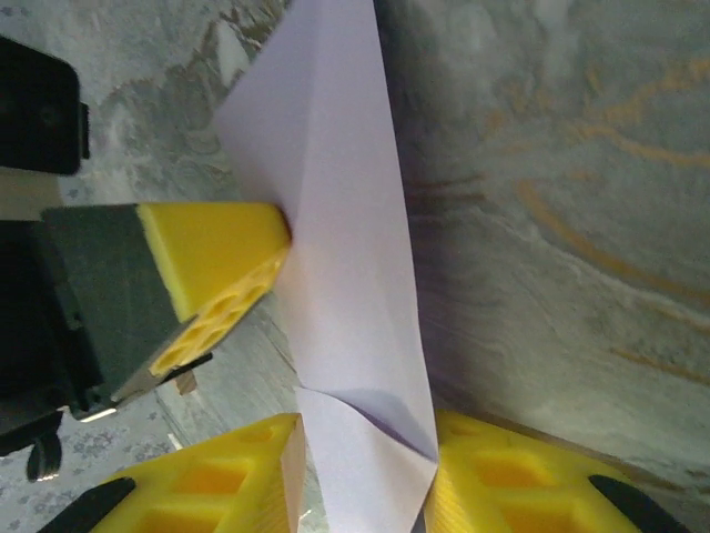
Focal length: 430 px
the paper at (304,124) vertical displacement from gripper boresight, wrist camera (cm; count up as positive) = +5.7
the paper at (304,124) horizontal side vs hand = left
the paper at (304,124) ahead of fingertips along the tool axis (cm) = 4.7
